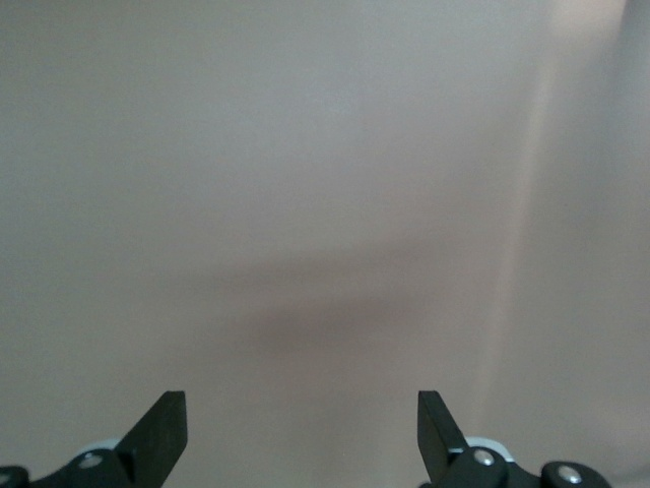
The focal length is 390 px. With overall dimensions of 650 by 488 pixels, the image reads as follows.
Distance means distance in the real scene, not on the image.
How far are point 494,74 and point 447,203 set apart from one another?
0.584 feet

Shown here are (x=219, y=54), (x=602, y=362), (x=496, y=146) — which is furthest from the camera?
(x=602, y=362)

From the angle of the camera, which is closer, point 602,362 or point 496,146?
point 496,146

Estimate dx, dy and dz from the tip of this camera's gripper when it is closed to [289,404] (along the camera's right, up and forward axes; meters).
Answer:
(-0.046, -0.169, 0.419)

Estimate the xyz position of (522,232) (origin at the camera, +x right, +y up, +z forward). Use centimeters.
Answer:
(27.5, 2.3, 55.5)

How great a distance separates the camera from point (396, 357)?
0.579 meters

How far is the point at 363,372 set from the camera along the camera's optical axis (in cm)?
58.0

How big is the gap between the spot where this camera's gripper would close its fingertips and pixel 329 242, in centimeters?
38.5

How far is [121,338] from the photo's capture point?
552 millimetres

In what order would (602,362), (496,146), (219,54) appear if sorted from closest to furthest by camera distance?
1. (219,54)
2. (496,146)
3. (602,362)

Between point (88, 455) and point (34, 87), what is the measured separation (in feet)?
1.812

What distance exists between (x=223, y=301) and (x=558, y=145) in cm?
50.9

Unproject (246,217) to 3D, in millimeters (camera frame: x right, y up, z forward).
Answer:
(-110, 42, 531)

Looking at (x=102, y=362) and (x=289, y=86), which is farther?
(x=102, y=362)

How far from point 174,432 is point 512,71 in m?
0.565

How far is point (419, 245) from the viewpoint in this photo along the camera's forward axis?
0.550m

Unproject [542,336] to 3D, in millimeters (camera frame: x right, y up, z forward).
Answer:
(322, -131, 585)

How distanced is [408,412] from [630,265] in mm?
392

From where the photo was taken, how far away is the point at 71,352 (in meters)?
0.551

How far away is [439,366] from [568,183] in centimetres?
31.9

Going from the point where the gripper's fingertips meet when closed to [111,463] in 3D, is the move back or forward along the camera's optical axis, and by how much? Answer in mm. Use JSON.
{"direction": "back", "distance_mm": 61}

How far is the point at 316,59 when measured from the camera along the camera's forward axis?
0.500m

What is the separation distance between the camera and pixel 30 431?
0.568 meters

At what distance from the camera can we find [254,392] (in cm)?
57.7

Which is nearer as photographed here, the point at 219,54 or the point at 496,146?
the point at 219,54

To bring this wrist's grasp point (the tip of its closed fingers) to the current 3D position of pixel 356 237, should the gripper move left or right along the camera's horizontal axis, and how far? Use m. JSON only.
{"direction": "right", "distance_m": 0.050}

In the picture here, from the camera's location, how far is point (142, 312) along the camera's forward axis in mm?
547
